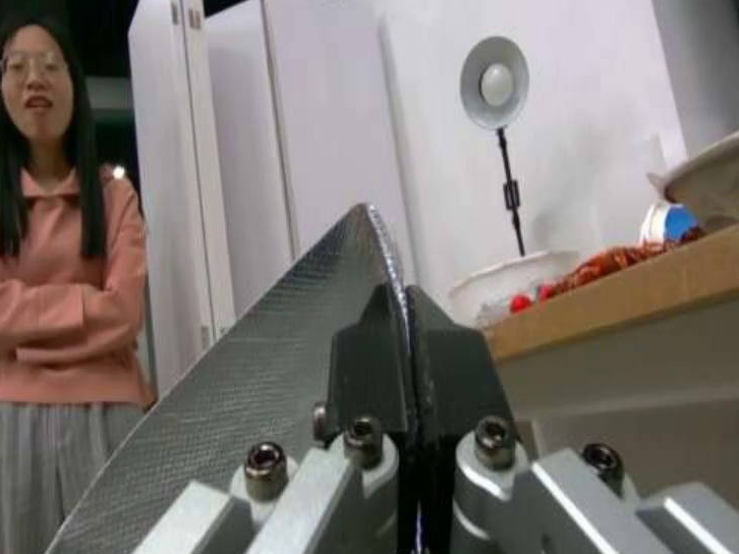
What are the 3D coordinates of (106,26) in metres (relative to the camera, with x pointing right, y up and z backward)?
(-2.054, 1.461, -3.829)

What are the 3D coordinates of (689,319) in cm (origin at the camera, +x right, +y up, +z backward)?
(21.3, -2.1, -33.1)

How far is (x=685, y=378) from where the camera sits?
34.0 centimetres

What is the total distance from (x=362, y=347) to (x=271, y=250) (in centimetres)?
133.7

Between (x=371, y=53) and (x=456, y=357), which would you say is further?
(x=371, y=53)

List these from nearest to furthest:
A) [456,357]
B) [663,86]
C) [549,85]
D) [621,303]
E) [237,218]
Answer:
[456,357] → [621,303] → [663,86] → [549,85] → [237,218]

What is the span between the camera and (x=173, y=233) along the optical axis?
4.149 feet

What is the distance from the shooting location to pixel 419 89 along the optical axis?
1.568 m

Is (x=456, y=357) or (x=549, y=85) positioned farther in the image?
(x=549, y=85)

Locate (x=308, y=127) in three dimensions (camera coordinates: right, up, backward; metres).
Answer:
(-0.185, 0.337, -1.513)

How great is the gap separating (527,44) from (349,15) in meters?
0.696

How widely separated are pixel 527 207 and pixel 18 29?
116.6 centimetres

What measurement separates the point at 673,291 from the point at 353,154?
1355mm

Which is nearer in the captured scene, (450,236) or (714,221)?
(714,221)

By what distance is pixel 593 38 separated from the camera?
102.9cm

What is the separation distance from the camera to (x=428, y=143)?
1556 mm

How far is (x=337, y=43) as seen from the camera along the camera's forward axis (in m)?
1.624

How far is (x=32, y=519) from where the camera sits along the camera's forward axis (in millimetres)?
932

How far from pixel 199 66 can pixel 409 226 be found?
74.8 centimetres

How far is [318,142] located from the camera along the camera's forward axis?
1515 millimetres

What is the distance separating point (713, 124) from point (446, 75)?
708 millimetres

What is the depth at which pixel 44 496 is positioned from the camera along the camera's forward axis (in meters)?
0.948

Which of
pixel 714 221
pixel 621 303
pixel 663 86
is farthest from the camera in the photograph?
pixel 663 86
